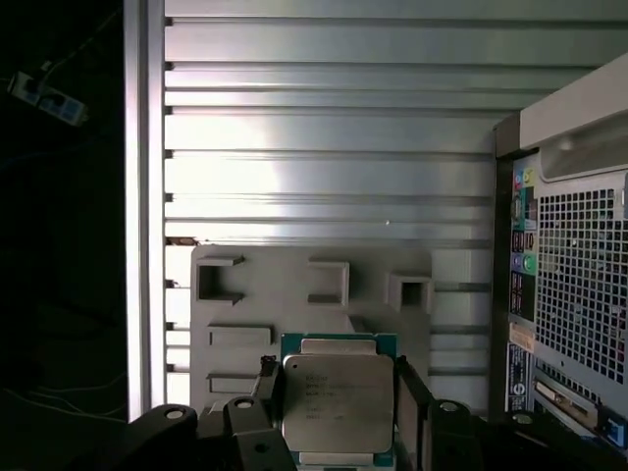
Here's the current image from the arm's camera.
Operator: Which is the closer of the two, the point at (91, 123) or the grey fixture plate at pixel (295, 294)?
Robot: The grey fixture plate at pixel (295, 294)
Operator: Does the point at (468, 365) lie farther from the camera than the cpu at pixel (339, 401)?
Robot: Yes
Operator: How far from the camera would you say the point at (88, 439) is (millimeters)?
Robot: 1228 millimeters
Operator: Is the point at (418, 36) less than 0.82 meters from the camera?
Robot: Yes
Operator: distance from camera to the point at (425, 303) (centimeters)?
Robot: 31.8 centimeters
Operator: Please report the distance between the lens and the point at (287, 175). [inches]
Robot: 13.9 inches
